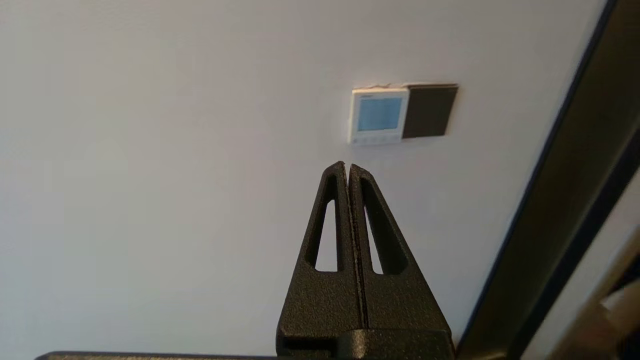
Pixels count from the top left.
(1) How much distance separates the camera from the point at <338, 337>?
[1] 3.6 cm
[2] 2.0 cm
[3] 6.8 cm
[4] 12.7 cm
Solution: 3
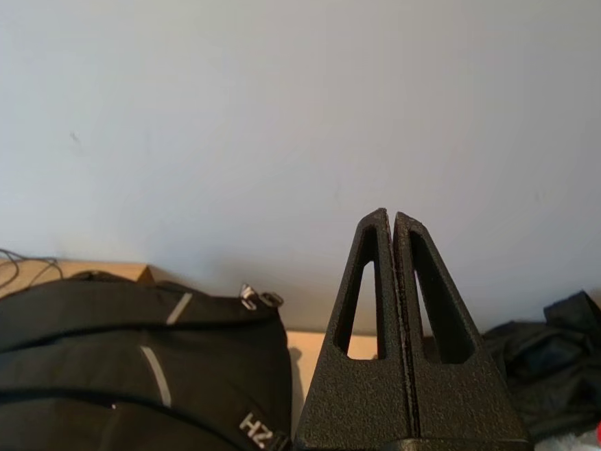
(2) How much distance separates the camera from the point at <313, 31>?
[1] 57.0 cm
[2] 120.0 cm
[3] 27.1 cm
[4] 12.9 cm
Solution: 1
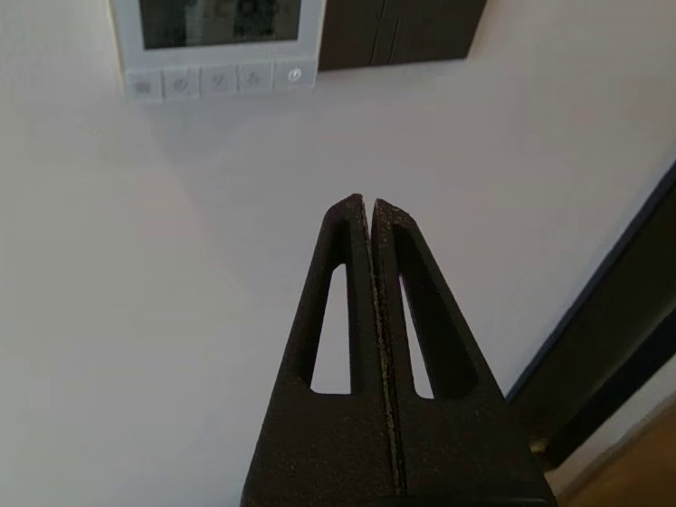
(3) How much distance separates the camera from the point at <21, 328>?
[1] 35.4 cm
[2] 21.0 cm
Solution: 1
